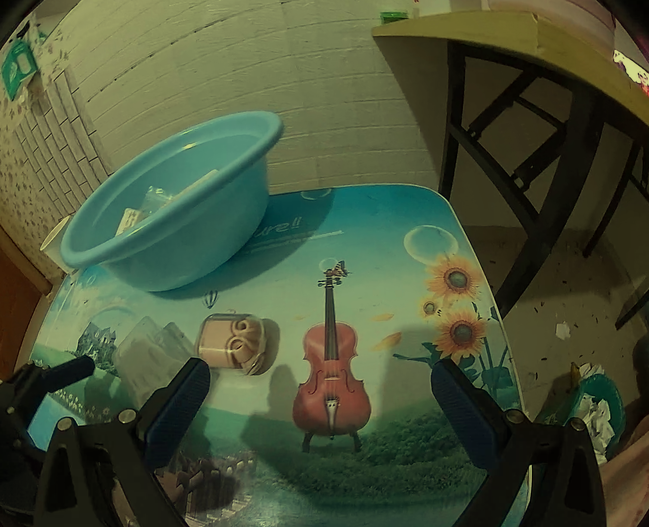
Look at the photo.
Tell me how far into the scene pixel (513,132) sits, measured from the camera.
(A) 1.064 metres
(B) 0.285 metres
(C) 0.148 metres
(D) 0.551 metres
(D) 0.551 metres
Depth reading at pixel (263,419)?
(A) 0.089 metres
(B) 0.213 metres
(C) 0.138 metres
(C) 0.138 metres
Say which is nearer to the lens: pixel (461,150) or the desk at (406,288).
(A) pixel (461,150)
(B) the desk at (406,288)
(B) the desk at (406,288)
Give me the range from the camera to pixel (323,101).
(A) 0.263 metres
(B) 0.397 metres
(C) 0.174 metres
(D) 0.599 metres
(D) 0.599 metres
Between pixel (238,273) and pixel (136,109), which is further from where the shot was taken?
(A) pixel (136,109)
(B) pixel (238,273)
(A) pixel (136,109)
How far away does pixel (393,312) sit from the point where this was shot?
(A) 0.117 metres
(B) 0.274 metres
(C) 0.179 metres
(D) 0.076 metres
(C) 0.179 metres
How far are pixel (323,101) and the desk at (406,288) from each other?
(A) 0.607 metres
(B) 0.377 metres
(A) 0.607 metres
